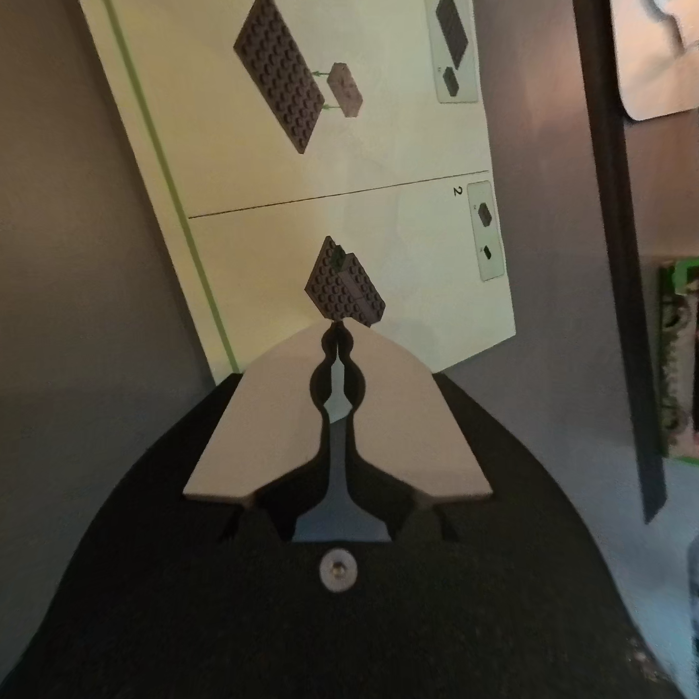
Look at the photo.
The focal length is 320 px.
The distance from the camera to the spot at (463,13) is 17 centimetres.
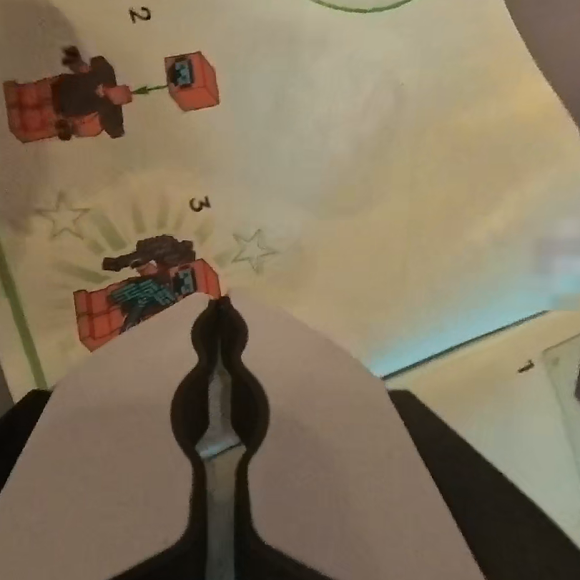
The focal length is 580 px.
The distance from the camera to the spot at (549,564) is 7 centimetres.
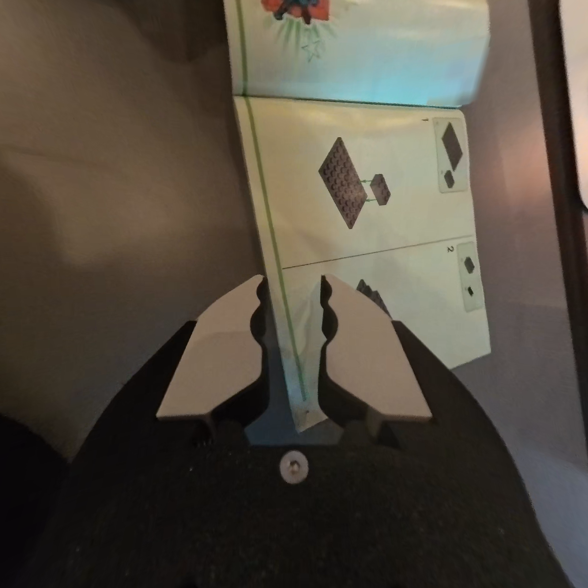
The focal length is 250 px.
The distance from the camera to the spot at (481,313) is 20 centimetres.
